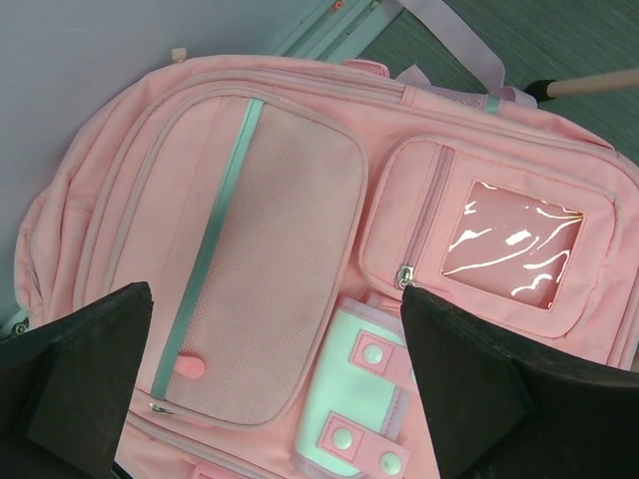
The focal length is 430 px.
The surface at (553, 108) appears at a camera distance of 42.8 centimeters.
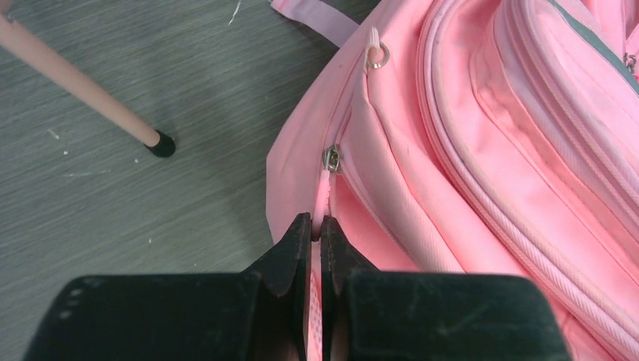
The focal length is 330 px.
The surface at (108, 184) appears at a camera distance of 28.3 centimeters.
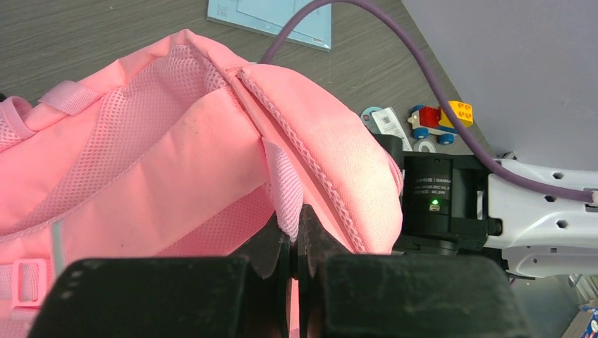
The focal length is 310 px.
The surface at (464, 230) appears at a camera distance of 21.8 centimeters.
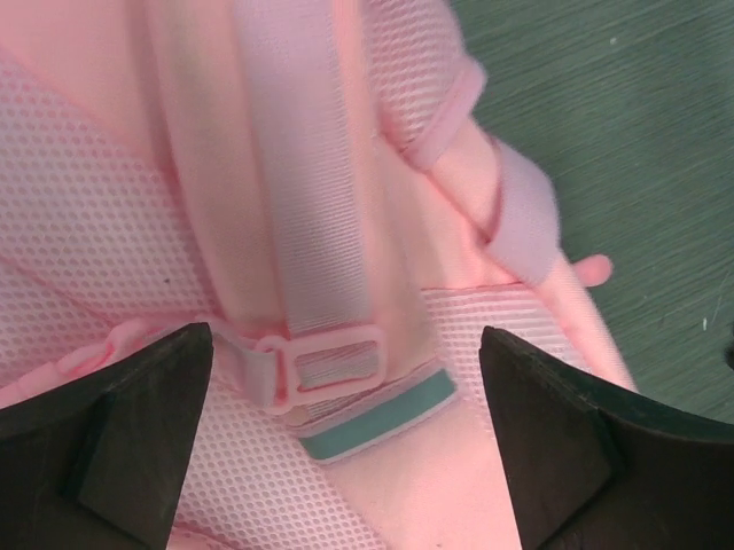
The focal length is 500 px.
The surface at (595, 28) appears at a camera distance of 28.5 centimeters.
